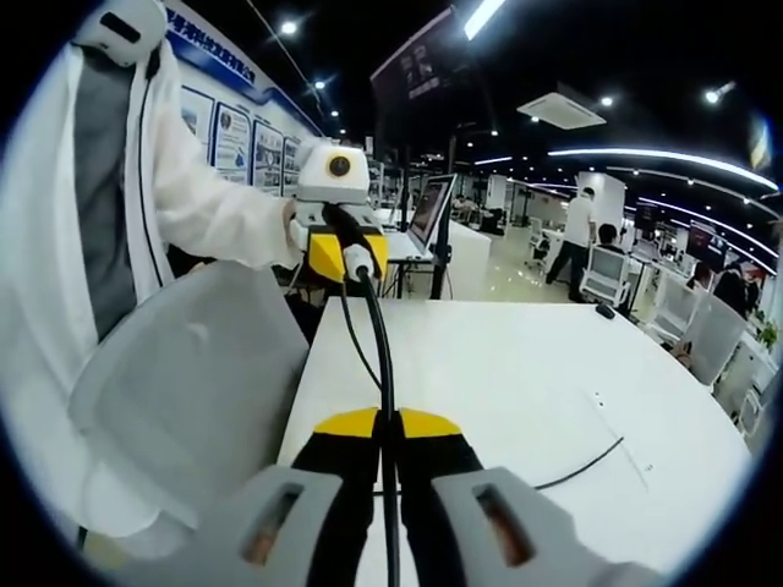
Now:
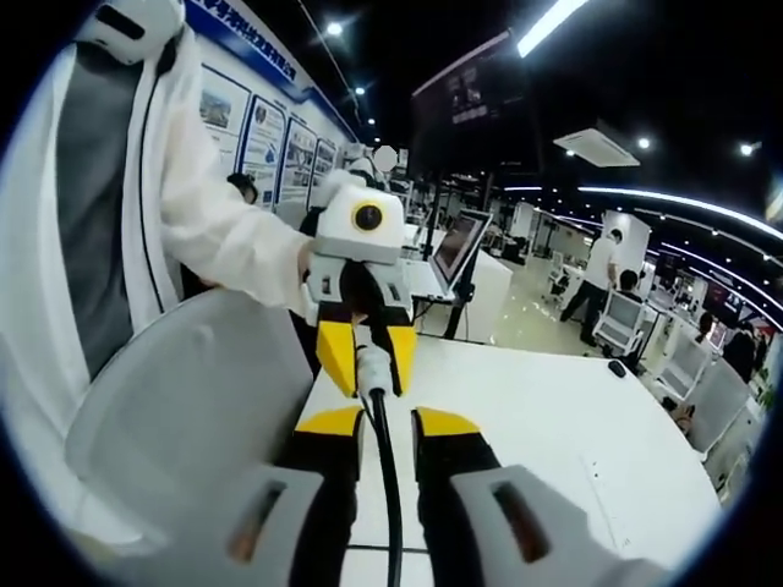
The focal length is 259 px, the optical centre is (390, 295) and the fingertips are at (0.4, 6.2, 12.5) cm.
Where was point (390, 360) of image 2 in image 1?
[370, 253]
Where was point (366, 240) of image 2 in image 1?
[339, 185]
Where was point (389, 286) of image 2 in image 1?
[362, 217]
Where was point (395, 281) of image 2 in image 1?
[366, 214]
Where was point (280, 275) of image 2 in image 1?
[268, 236]
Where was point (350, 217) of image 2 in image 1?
[324, 168]
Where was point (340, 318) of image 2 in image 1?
[327, 231]
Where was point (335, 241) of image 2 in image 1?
[314, 188]
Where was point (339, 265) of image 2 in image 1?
[319, 206]
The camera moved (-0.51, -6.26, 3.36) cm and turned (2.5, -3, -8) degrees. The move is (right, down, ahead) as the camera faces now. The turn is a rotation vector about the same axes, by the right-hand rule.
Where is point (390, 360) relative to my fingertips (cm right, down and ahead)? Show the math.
Same point in image 1: (370, 253)
Lens distortion: small
Without the rotation = (370, 253) rotated by (-2.5, 3, 8) degrees = (389, 263)
Parallax in y = 263 - 360 = -97 px
Pixels from centre = 263 - 295 = -32 px
Depth = (focal length * move down - pixels from centre * move ahead) / parallax = (259 * (-6.26) - (-32) * 3.36) / (-97) = (-1621.34 - (-107.52)) / (-97) = -1513.82 / (-97) = 15.6 cm
Right of the camera = (x - centre x) * depth / focal length = (390 - 390) * 15.6 / 259 = 0.0 cm
Down from the camera = (y - centre y) * depth / focal length = (360 - 295) * 15.6 / 259 = 3.9 cm
Offset = (right, down, depth) - fingertips = (0.0, 3.9, 15.6) - (0.4, 6.2, 12.5) = (-0.4, -2.3, 3.1) cm
Between the fingers? no
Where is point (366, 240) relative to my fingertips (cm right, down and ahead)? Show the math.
Same point in image 1: (339, 185)
Lens distortion: too large to triangulate
Estimated depth ~ 21.9 cm
Right of the camera = (x - centre x) * depth / focal length = (366 - 390) * 21.9 / 259 = -2.0 cm
Down from the camera = (y - centre y) * depth / focal length = (240 - 295) * 21.9 / 259 = -4.7 cm
Offset = (right, down, depth) - fingertips = (-2.0, -4.7, 21.9) - (0.4, 6.2, 12.5) = (-2.4, -10.9, 9.4) cm
Between the fingers? no
